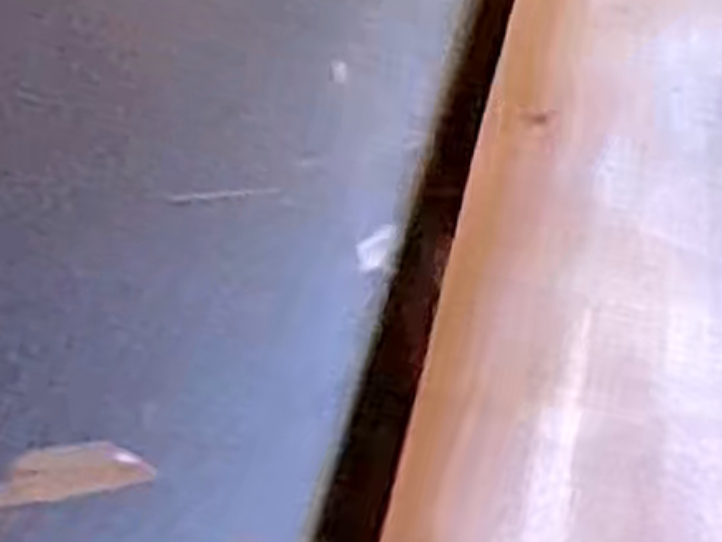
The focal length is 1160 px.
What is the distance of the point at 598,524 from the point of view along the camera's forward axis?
25.56 inches

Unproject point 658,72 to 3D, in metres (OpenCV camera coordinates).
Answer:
(0.217, -0.145, 0.826)

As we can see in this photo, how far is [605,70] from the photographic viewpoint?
84.9 cm

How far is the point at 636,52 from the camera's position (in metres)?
0.848

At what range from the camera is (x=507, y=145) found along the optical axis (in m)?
0.866

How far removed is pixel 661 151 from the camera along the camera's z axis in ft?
2.550

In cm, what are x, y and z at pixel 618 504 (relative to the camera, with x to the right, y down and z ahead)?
(14.5, 13.2, 65.2)

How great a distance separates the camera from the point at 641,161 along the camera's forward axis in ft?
2.552

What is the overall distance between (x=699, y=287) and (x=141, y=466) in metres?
0.415

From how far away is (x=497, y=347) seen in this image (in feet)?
2.390

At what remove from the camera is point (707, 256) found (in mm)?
720

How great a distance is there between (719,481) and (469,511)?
0.143m

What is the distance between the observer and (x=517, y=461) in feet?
2.228

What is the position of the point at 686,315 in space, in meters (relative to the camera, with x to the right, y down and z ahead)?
(0.200, 0.029, 0.703)
